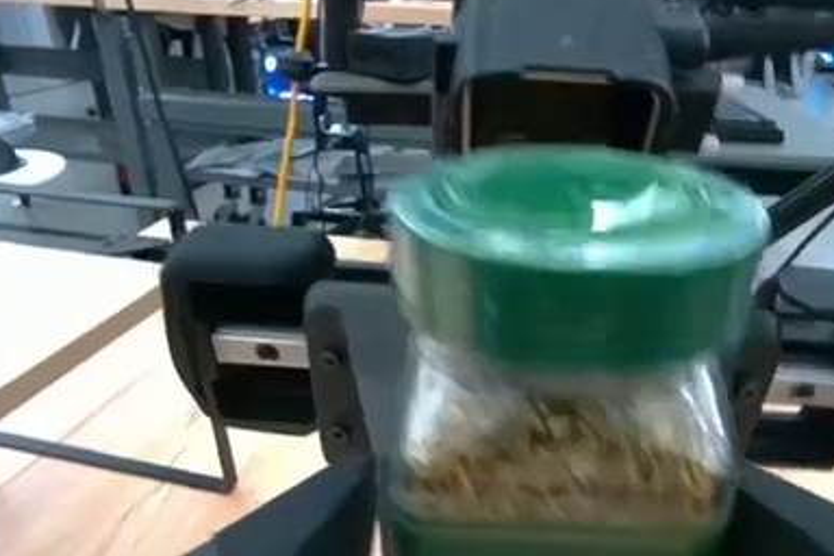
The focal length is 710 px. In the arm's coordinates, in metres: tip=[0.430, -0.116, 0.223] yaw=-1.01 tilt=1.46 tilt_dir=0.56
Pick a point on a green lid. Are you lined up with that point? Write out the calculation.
Green lid: pixel (580, 248)
Where the gripper would land if lowered vertically: (537, 485)
Offset right in the picture ≈ -0.002 m
Offset up in the picture ≈ -0.026 m (as if seen from straight overhead; perspective puts the point's pixel above the landing spot)
Picture right, in the arm's axes = (cos(yaw), sin(yaw)) = (cos(-1.01), sin(-1.01)) = (0.532, -0.847)
Picture up, in the arm's axes = (-sin(yaw), cos(yaw)) = (0.847, 0.532)
Move = offset right × picture right + offset up × picture up = -0.002 × (0.532, -0.847) + (-0.026) × (0.847, 0.532) = (-0.023, -0.012) m
Goal = tip + move = (0.430, -0.116) + (-0.023, -0.012) = (0.407, -0.128) m
Distance to move = √((-0.023)² + (-0.012)²) = 0.026 m
Lined up (within 0.02 m)? 0.026 ≥ 0.02, so no
